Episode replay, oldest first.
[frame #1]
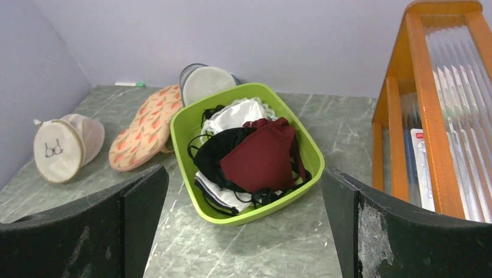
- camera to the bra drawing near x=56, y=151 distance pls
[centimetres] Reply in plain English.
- From the viewpoint of this photo, the bra drawing near x=56, y=151 is 66.6cm away.
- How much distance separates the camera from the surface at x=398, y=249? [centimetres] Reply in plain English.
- The depth of the surface at x=398, y=249 is 6.9cm.
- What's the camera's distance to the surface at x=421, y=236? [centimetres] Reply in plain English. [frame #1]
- The surface at x=421, y=236 sits 5.9cm from the camera.
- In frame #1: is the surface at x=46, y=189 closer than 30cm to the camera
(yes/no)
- No
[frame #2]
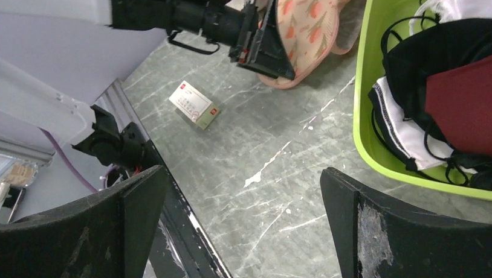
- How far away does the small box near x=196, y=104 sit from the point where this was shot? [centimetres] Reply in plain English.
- From where the picture was taken, the small box near x=196, y=104 is about 52.9cm away.
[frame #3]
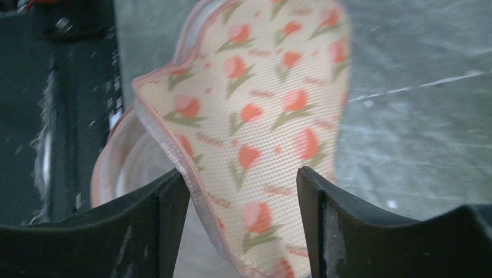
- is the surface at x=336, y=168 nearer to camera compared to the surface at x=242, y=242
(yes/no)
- No
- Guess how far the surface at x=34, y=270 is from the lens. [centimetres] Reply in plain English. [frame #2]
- The surface at x=34, y=270 sits 6.2cm from the camera.
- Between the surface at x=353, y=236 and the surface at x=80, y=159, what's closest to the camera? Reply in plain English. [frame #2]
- Comparing the surface at x=353, y=236 and the surface at x=80, y=159, the smaller distance from the camera belongs to the surface at x=353, y=236.
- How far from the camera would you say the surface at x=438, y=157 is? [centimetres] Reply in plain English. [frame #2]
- The image puts the surface at x=438, y=157 at a depth of 29.3cm.
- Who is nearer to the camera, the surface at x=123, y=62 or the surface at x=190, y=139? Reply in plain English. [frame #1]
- Of the surface at x=190, y=139 and the surface at x=123, y=62, the one nearer the lens is the surface at x=190, y=139.
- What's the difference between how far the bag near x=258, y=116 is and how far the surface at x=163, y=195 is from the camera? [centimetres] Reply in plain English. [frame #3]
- The distance from the camera to the bag near x=258, y=116 exceeds that to the surface at x=163, y=195 by 11.8cm.
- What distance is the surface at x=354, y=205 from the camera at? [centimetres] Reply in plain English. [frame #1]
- From where the picture was taken, the surface at x=354, y=205 is about 9.8cm away.
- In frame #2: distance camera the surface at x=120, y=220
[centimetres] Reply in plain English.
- The surface at x=120, y=220 appears at a camera distance of 9.8cm.
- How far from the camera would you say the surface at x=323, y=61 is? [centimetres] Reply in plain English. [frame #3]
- The distance between the lens and the surface at x=323, y=61 is 26.5cm.
